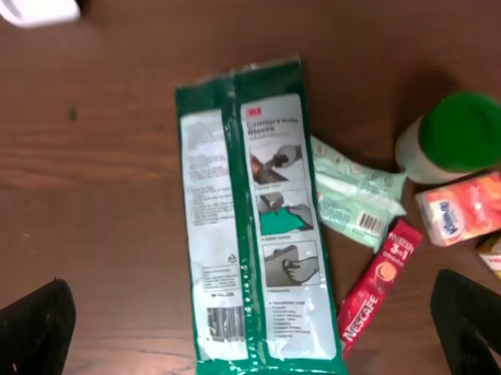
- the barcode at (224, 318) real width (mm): 34
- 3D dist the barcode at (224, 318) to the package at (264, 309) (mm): 38
